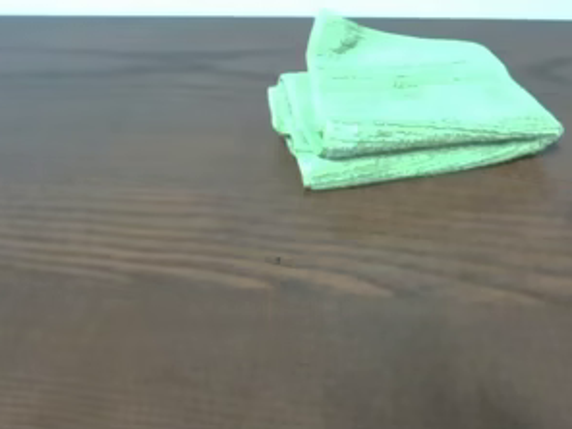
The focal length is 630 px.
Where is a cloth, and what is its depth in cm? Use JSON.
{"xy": [402, 107], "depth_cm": 37.6}
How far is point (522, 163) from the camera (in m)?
0.391
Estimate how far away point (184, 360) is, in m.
0.287
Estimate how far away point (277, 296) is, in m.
0.315
